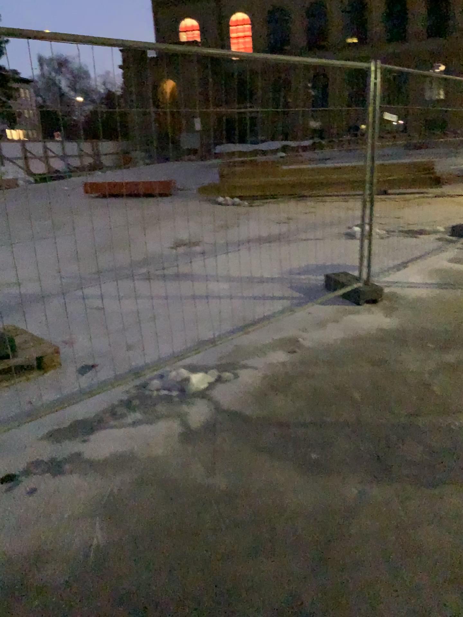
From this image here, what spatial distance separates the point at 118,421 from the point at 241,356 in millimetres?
1070

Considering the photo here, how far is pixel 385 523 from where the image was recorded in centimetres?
200

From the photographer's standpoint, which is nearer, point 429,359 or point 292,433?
point 292,433

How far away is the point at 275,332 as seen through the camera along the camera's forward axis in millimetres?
3977

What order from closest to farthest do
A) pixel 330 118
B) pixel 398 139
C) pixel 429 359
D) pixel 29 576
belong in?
pixel 29 576 → pixel 429 359 → pixel 330 118 → pixel 398 139

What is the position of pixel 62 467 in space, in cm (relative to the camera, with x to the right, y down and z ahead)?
(-80, 79, 245)

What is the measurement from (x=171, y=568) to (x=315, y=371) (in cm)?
175

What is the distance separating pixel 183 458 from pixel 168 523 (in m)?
0.44

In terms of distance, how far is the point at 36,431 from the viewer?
9.10 feet

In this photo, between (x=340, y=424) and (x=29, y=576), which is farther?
(x=340, y=424)

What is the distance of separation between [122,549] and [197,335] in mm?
2172

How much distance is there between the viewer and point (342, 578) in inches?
69.5

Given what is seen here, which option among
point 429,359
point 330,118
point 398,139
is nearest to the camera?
point 429,359

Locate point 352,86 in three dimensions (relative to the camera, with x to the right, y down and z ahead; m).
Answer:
(0.92, -1.63, 3.88)

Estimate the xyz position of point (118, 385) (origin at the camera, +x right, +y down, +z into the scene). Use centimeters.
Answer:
(-70, 52, 319)

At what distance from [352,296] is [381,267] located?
1.61 ft

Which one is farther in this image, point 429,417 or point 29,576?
point 429,417

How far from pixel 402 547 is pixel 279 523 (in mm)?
462

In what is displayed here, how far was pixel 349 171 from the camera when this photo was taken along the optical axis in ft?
13.4

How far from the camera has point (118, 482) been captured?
7.62 ft

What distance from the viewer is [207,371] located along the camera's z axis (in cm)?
340

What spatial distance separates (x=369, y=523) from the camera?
2010mm

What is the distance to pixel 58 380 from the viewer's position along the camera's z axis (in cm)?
325
